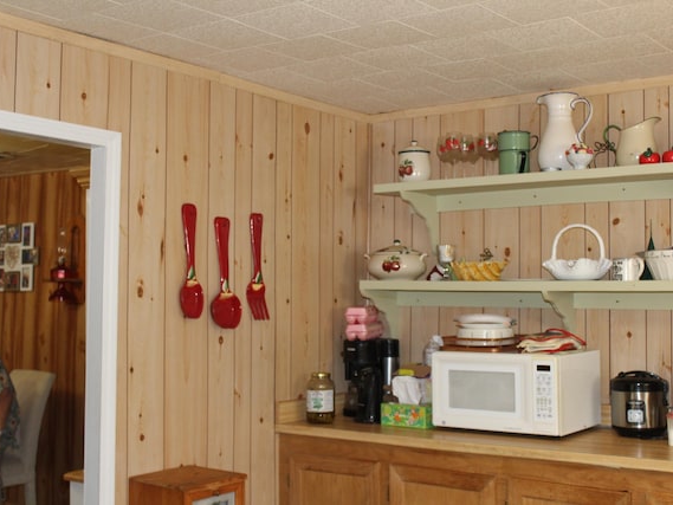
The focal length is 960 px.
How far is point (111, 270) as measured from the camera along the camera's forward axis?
10.2 feet

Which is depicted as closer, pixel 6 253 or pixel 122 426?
pixel 122 426

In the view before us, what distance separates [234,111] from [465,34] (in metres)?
1.00

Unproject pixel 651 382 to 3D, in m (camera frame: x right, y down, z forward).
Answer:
(1.07, 0.44, 3.26)

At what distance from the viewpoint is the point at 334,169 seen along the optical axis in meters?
4.11

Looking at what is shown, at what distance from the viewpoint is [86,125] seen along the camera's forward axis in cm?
304

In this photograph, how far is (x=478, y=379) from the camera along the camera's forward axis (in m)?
3.46

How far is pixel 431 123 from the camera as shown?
4.11 metres

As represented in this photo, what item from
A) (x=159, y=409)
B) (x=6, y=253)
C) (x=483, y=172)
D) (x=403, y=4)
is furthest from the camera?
(x=6, y=253)

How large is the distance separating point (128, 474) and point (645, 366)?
6.21 feet

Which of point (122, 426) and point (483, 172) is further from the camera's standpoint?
point (483, 172)

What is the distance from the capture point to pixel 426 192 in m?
3.85

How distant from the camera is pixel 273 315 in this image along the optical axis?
148 inches

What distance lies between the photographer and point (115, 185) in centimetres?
312

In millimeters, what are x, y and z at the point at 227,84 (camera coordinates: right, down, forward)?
(-405, -625, 3577)

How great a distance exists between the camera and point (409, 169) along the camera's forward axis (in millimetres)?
3826

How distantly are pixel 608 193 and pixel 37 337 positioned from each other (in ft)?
12.3

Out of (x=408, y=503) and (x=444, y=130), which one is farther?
(x=444, y=130)

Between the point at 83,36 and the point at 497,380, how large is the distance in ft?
5.98

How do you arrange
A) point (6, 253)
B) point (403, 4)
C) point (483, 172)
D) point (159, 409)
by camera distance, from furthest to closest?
1. point (6, 253)
2. point (483, 172)
3. point (159, 409)
4. point (403, 4)

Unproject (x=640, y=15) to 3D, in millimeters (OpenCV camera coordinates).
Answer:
(892, -694, 2801)

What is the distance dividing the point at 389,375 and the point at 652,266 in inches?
46.0

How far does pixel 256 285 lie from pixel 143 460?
0.79 meters
